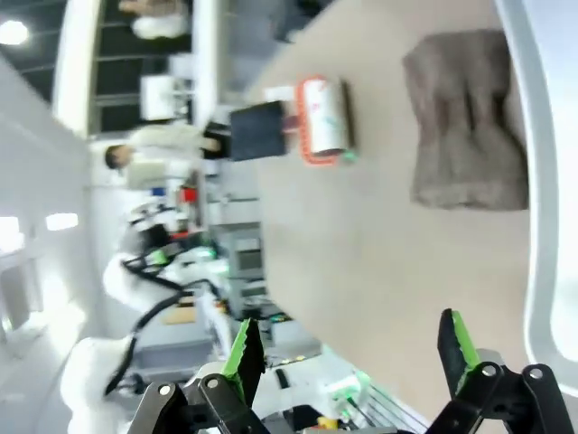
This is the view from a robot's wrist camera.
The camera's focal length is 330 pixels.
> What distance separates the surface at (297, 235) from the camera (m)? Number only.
0.680
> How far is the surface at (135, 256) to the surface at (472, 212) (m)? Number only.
0.604
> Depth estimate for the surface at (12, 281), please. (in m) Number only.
2.039
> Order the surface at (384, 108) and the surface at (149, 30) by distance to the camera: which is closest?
surface at (384, 108)
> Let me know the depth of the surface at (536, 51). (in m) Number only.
0.177
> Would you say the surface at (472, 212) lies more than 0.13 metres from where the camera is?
Yes.
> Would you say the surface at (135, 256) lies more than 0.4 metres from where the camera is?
Yes.
